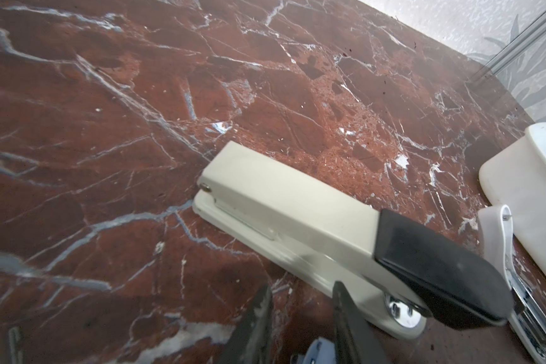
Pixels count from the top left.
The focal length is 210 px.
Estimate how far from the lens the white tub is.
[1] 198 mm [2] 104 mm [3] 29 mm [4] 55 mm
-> 1
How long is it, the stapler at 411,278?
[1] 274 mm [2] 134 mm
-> 2
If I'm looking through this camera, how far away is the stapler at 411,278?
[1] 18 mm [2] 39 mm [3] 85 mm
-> 3
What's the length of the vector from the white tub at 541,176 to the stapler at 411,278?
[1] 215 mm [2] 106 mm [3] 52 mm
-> 1
